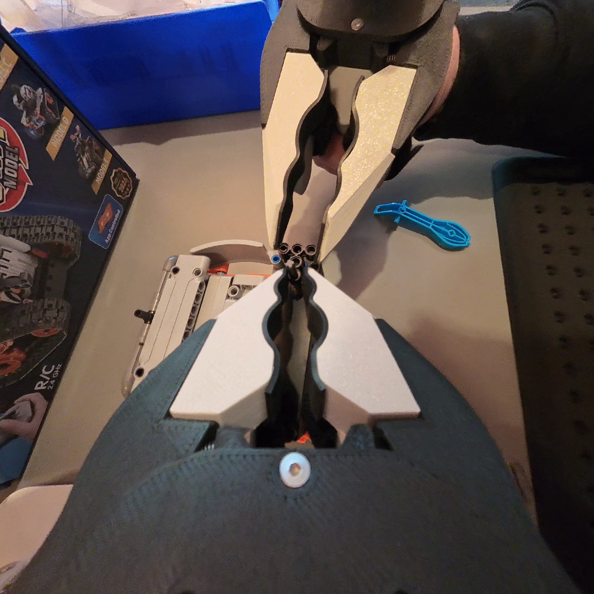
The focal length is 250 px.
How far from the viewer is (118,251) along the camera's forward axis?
0.909 feet

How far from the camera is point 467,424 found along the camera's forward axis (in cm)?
6.1

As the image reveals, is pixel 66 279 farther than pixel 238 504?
Yes

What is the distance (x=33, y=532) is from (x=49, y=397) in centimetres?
10.5

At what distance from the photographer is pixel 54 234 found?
0.21 metres

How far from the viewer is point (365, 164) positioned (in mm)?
127

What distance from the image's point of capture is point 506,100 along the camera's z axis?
19.2cm

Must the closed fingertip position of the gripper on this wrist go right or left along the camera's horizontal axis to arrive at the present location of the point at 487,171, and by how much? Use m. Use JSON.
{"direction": "right", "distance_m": 0.213}

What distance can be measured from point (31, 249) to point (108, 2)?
222mm

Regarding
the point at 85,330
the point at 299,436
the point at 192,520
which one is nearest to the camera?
the point at 192,520

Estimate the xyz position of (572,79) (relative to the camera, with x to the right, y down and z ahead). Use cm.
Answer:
(20.2, -15.9, 18.2)

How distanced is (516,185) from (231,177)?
30.6cm

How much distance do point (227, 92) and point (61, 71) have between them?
0.16m

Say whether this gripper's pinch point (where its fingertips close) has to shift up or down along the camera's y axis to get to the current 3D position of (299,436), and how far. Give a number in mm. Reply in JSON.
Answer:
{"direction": "down", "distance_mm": 81}

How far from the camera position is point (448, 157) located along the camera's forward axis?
287 millimetres

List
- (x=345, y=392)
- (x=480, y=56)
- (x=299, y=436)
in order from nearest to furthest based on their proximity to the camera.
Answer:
(x=345, y=392), (x=299, y=436), (x=480, y=56)

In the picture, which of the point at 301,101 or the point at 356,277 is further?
the point at 356,277

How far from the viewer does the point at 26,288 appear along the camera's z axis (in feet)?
0.66

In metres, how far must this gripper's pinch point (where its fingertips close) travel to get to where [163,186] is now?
0.25

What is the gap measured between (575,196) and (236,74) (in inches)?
14.58

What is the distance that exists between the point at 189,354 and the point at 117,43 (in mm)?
328

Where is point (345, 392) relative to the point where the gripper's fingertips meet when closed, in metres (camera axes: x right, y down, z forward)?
(0.013, 0.042, -0.084)

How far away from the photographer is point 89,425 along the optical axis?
0.23 meters

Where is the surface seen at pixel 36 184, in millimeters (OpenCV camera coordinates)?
(-205, -88, 196)

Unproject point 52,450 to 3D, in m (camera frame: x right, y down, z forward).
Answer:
(-0.221, 0.139, 0.225)

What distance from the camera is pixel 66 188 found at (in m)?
0.22

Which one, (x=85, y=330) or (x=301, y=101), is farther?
(x=85, y=330)
